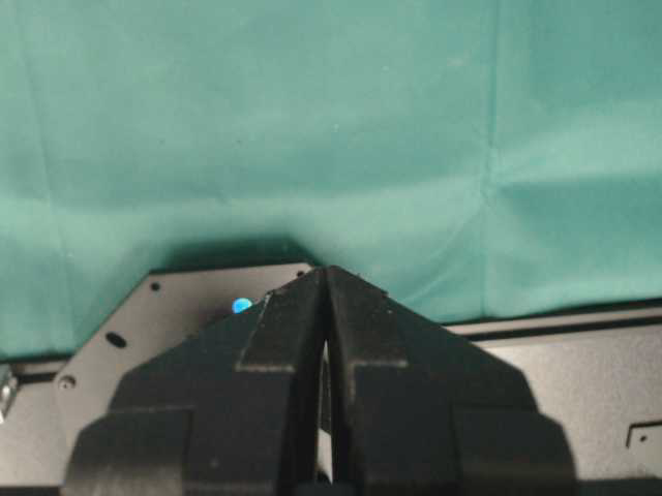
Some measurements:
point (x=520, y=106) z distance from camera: 35.5 cm.
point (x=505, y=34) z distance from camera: 33.9 cm.
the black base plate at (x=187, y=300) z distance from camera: 36.4 cm.
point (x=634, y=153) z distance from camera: 37.5 cm.
